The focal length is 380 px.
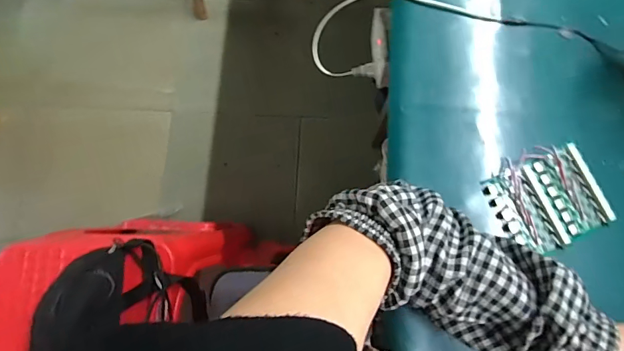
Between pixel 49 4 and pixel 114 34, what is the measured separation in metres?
0.167

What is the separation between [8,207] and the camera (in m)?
1.260

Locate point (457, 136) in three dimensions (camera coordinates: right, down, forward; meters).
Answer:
(0.176, -0.047, 0.440)

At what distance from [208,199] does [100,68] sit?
0.538 m

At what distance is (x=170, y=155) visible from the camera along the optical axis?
1161 mm

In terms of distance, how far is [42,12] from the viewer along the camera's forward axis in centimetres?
113.6

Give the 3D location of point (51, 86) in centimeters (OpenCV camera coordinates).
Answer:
(-76.0, -26.4, 119.5)

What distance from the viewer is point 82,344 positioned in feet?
1.998

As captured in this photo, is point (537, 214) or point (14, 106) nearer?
point (537, 214)

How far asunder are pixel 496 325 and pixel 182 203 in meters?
0.961

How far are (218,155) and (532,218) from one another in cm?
90.7

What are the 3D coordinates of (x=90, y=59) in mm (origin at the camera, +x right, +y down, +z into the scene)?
(-658, -351, 1206)

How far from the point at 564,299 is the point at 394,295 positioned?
140 mm

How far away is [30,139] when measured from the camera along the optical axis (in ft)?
4.008

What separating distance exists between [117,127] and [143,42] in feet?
0.935

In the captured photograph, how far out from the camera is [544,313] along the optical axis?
0.302 meters

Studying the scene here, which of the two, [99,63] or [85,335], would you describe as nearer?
[85,335]

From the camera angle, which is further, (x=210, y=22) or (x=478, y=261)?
(x=210, y=22)

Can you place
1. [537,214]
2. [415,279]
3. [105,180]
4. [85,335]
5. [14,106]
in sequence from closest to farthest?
[415,279] < [537,214] < [85,335] < [14,106] < [105,180]

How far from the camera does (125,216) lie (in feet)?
4.429

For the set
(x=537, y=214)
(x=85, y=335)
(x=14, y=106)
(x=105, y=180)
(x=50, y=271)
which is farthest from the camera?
(x=105, y=180)

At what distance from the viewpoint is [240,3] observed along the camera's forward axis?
123.4 cm

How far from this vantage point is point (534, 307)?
0.313 meters
